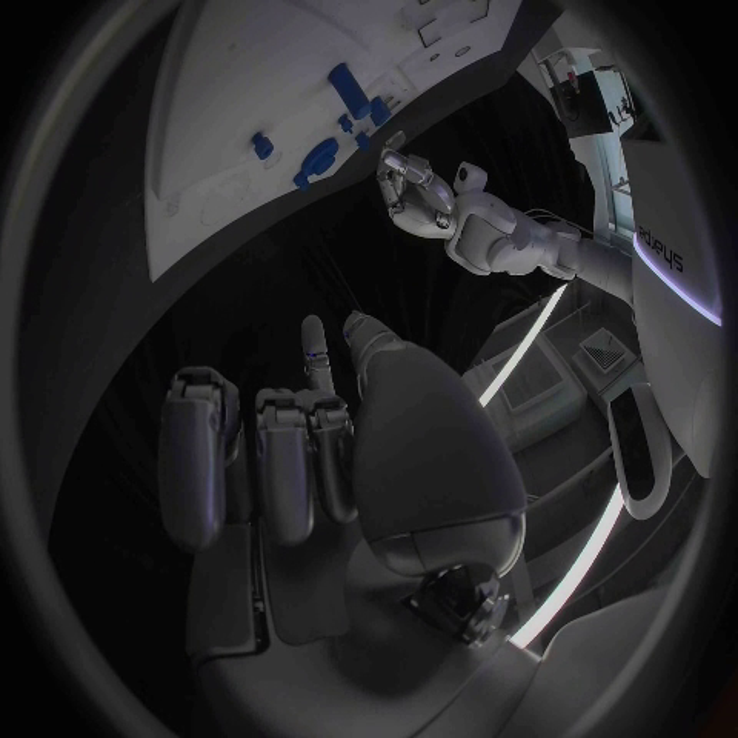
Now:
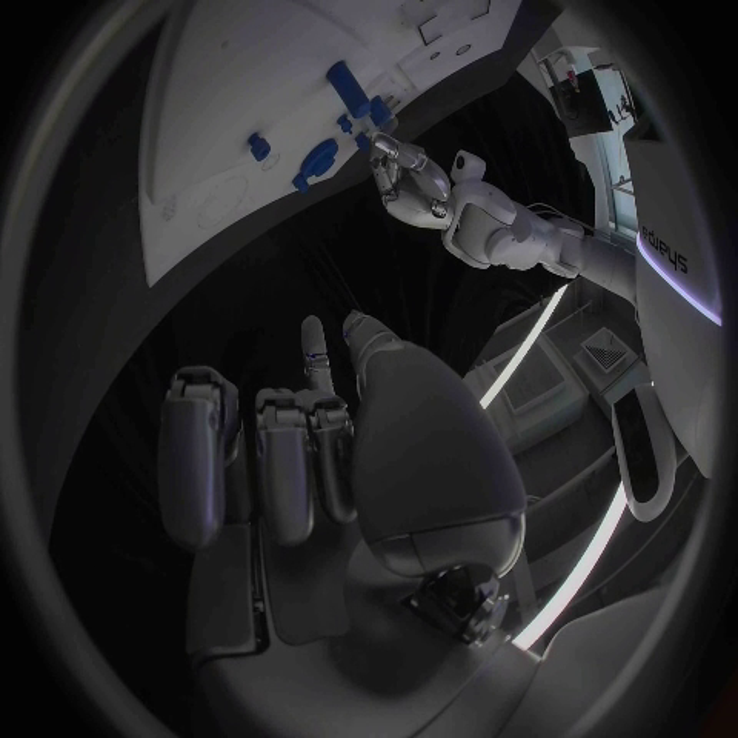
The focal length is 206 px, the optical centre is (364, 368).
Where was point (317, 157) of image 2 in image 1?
[318, 156]
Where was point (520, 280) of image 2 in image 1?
[519, 281]
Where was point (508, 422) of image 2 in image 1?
[506, 420]
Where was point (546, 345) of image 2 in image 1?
[545, 345]
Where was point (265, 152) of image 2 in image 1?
[268, 151]
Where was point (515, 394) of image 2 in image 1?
[514, 393]
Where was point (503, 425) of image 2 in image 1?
[501, 423]
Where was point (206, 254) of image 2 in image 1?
[208, 250]
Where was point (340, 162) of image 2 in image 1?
[340, 160]
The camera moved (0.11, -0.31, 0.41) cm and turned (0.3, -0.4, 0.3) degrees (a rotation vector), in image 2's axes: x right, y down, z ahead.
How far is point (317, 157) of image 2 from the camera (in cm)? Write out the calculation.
Match in image 1: (318, 156)
Lens distortion: too large to triangulate
Estimated depth ≈ 21.5 cm
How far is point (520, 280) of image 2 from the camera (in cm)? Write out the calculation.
Match in image 1: (519, 281)
Lens distortion: too large to triangulate
Estimated depth ≈ 102.0 cm
